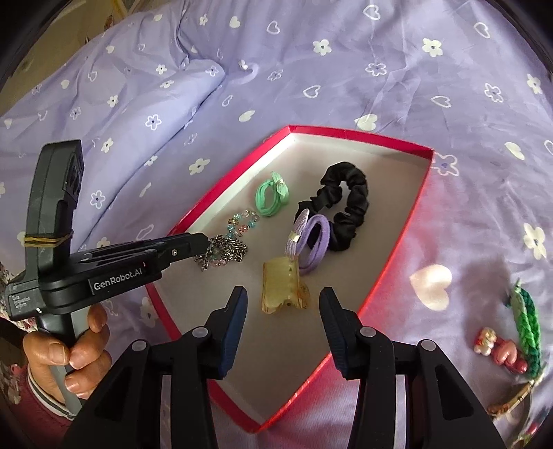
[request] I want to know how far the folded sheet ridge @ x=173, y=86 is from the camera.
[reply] 44.0 cm
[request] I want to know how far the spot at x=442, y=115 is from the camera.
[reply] 21.0 cm
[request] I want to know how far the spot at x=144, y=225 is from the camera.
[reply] 30.8 cm
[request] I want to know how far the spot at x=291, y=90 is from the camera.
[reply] 37.2 cm
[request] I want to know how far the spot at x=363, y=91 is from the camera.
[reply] 29.6 cm
